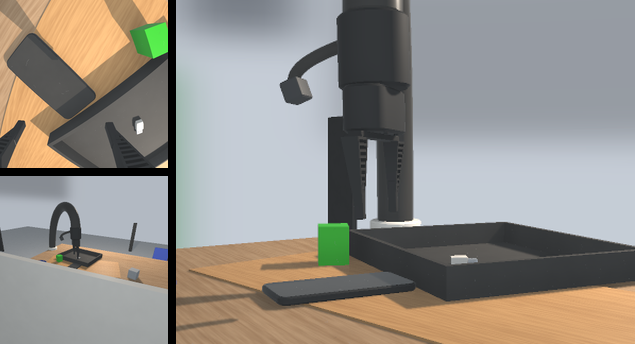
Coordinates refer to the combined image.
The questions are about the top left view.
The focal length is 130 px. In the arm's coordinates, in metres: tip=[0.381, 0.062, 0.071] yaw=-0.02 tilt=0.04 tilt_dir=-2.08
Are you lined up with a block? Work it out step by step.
Block: pixel (152, 40)
Where the gripper would land: (68, 99)
Gap right in the picture ≈ 0.104 m
Gap up in the picture ≈ 0.099 m
Picture right, in the arm's axes = (cos(yaw), sin(yaw)) = (cos(-0.02), sin(-0.02)) = (1.000, -0.020)
Picture up, in the arm's axes = (-sin(yaw), cos(yaw)) = (0.020, 1.000)
Move = gap right * picture right + gap up * picture up = 0.104 * (1.000, -0.020) + 0.099 * (0.020, 1.000) = (0.106, 0.097) m
Target = tip + move = (0.381, 0.062) + (0.106, 0.097) = (0.487, 0.159) m
Length of the move = sqrt(0.106^2 + 0.097^2) = 0.144 m
Lined up (within 0.02 m)? 0.144 >= 0.02, so no
